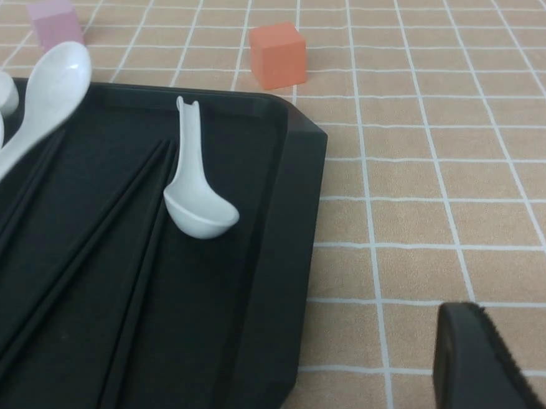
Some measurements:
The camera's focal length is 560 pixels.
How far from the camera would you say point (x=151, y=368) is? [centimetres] About 27.7 cm
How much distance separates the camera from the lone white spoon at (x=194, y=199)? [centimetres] About 34.8 cm
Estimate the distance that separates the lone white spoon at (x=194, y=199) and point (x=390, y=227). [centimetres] About 12.3 cm
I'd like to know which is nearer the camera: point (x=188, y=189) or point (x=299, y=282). Point (x=299, y=282)
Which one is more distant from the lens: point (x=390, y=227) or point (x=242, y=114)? Point (x=242, y=114)
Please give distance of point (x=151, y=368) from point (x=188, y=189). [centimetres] About 11.9 cm
